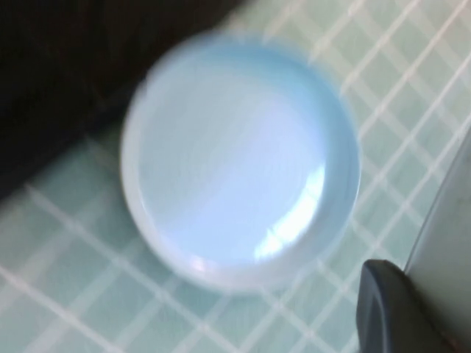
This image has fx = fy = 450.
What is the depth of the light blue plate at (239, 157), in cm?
34.4
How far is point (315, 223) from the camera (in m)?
0.38
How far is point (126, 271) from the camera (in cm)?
32.8
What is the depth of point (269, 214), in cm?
36.8
